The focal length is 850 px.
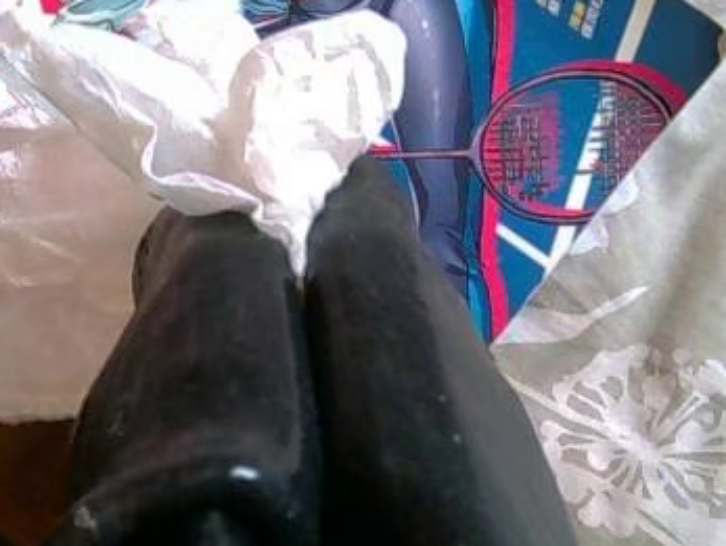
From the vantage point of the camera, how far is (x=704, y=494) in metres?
0.26

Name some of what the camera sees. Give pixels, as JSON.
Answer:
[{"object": "crumpled white tissue", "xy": [111, 137]}]

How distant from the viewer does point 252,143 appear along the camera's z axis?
77 millimetres

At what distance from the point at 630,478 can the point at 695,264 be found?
0.213ft

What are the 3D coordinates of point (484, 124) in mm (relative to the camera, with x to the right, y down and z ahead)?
(31, -39, 229)

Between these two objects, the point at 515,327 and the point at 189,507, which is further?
the point at 515,327

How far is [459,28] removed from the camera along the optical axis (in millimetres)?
228

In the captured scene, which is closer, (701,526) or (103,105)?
(103,105)

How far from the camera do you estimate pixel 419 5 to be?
0.23m

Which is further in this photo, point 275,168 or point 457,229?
point 457,229

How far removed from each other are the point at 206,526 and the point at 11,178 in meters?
0.07

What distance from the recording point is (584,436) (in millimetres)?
250

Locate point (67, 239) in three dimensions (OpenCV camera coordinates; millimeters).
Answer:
(-40, -5, 111)

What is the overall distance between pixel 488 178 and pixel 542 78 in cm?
3.0

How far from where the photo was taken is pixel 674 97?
0.772 ft

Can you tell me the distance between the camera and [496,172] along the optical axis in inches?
9.05

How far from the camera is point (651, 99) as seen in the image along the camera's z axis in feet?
0.77
